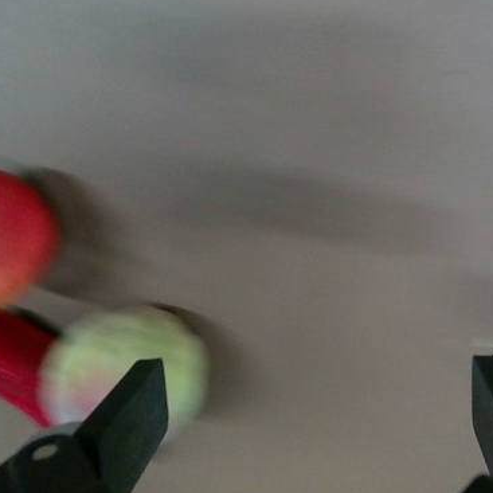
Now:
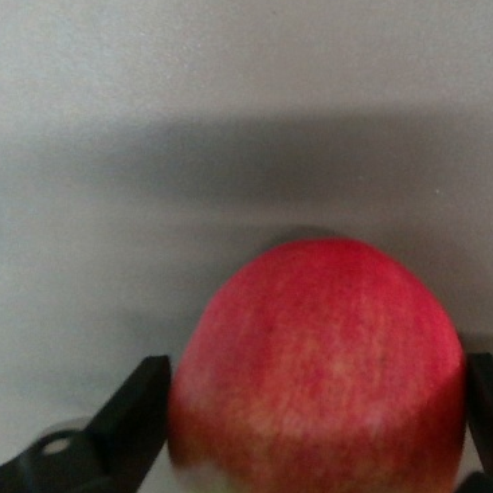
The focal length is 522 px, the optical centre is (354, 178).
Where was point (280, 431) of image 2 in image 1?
out of view
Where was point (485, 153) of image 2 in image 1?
[91, 141]
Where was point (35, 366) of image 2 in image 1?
out of view
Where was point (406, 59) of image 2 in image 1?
[57, 81]
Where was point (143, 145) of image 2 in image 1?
out of view
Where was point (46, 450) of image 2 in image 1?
on the gripper
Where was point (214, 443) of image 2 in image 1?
out of view
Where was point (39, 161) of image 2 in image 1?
out of view
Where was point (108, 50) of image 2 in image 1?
out of view
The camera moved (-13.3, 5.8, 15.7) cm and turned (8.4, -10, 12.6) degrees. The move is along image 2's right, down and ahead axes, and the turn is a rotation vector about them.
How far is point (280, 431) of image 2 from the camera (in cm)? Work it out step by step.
Match in image 1: out of view, so can't triangulate
Depth by eye ~ 10.9 cm
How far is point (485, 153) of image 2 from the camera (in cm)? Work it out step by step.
Match in image 1: (91, 141)
Lens distortion: small
With the camera's turn undone = (91, 141) rotated by (-8.4, 10, -12.6) degrees = (201, 262)
Disparity in x = 201 - 485 = -284 px
Pixels from centre = 201 - 354 = -153 px
Depth = (focal length * move right - pixels from centre * move ahead) / disparity = (522 * (-13.3) - (-153) * 15.7) / (-284) = (-6942.6 - (-2402.1)) / (-284) = -4540.5 / (-284) = 16.0 cm
